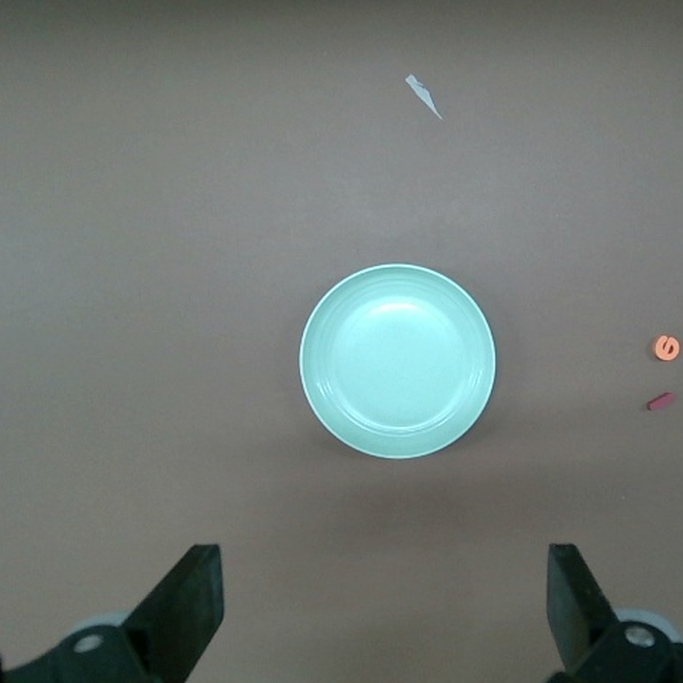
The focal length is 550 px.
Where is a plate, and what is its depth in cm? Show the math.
Position in the image: (396, 347)
Opposite edges: (300, 361), (494, 361)
Size in the image = 494 - 300 = 194 px
Actual size ≈ 19.5 cm
Distance = focal length * actual size / size in the image = 550 * 19.5 / 194 = 55.3 cm
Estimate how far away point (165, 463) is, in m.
0.588
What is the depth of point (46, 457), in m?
0.586
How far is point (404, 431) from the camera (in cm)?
57.4
